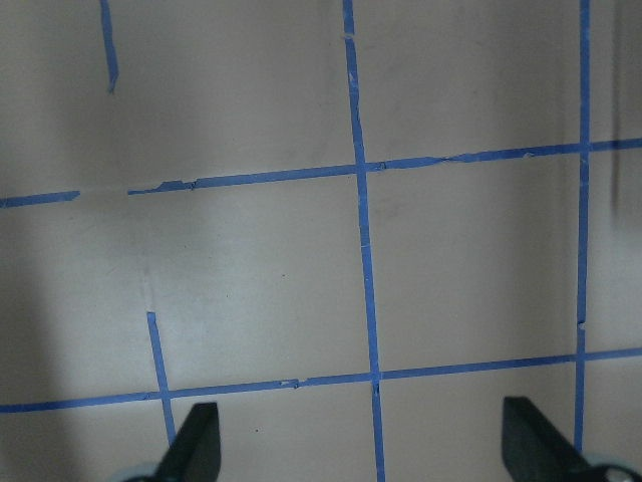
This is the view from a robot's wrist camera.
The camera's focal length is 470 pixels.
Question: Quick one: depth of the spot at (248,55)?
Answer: It's about 47.5 cm away.

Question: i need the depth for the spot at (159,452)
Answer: About 56.0 cm from the camera.

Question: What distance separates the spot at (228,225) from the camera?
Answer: That's 50.8 cm.

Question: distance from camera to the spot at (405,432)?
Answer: Around 55.8 cm.

